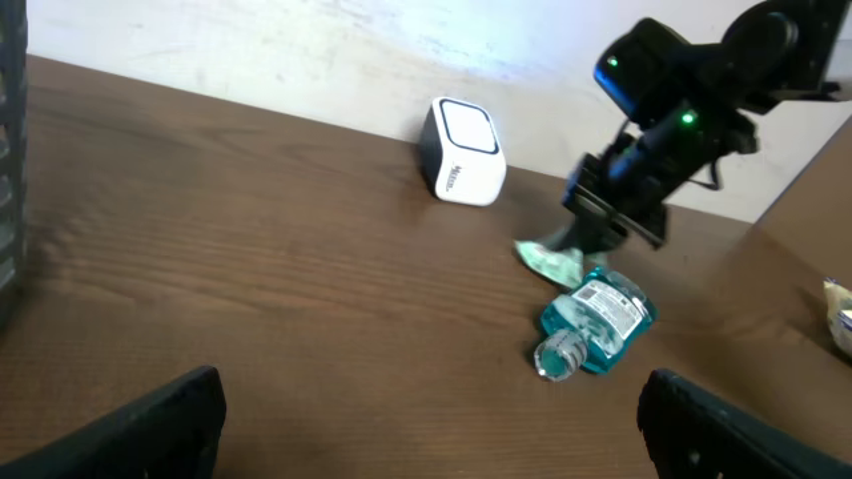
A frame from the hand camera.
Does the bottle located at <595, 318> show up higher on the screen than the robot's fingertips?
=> yes
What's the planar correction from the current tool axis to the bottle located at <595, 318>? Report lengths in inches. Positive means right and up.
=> (6, -6)
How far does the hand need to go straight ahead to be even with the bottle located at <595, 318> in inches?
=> 9
